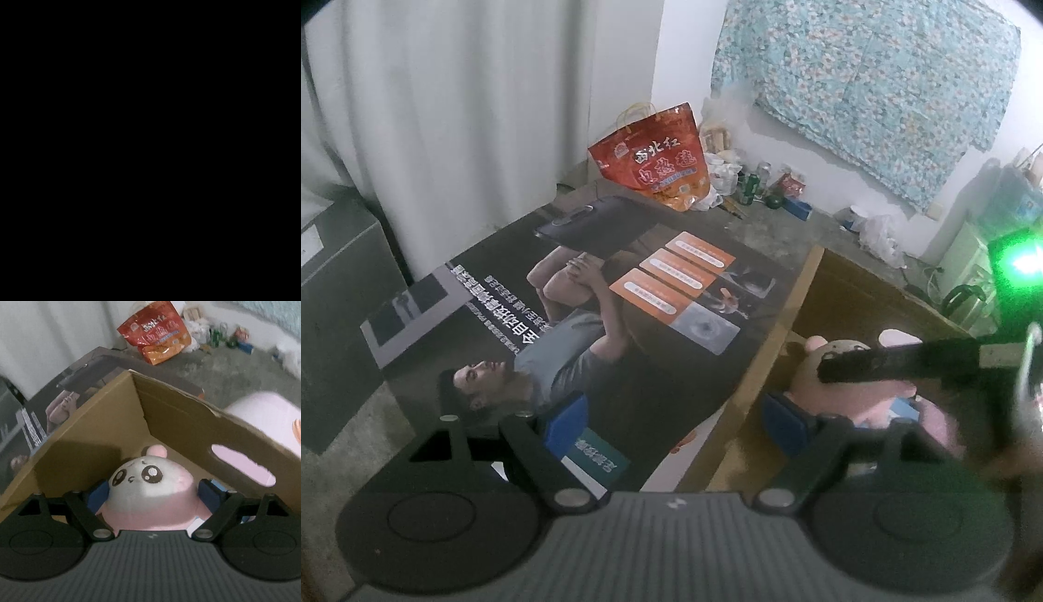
Query: Quick one: depth of the printed poster board near (626, 297)?
A. 18 in B. 40 in
Result: A.
Query: Quick one: depth of the surface at (536, 428)?
A. 2 in B. 4 in
Result: B.
Query: Quick one: depth of the surface at (485, 73)?
A. 12 in B. 25 in C. 53 in D. 6 in
Result: B.
Query: Quick one: depth of the surface at (867, 50)?
A. 65 in B. 39 in
Result: B.
Query: Quick one: depth of the surface at (534, 459)?
A. 5 in B. 3 in
Result: B.
